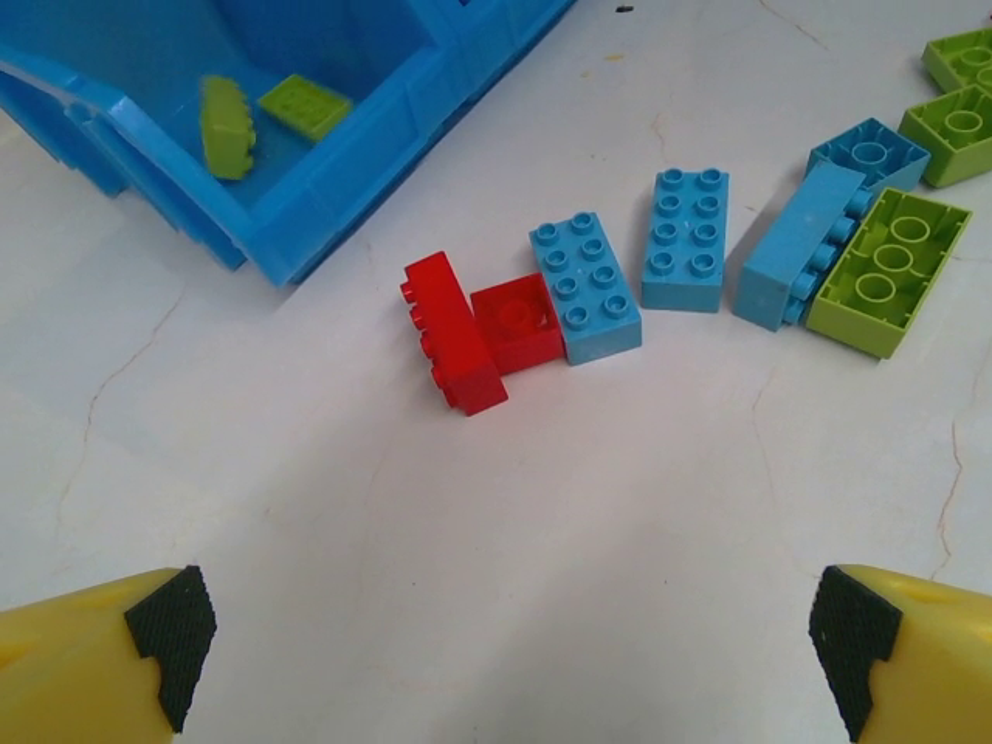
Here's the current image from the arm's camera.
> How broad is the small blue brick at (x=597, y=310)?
0.030 m.
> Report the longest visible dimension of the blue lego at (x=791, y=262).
0.070 m.
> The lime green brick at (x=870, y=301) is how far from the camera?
0.218 m.
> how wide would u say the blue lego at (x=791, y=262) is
0.027 m.
